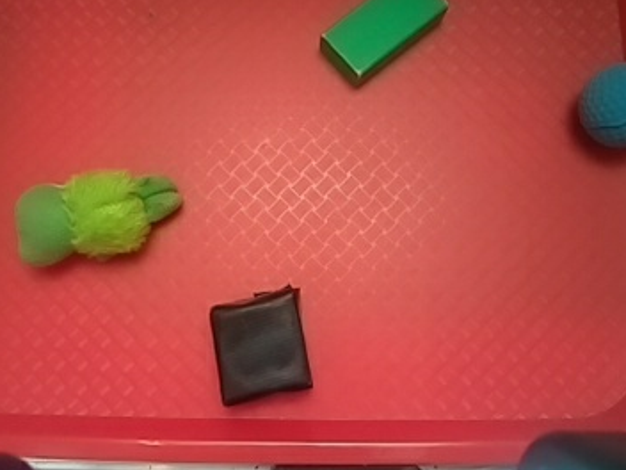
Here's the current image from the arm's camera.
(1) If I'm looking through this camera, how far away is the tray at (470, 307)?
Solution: ~30.1 centimeters
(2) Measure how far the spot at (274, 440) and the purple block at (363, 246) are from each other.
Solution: not in this picture
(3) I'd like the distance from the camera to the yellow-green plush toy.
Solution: ~27.8 centimeters
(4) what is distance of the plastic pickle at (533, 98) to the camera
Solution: plastic pickle not found
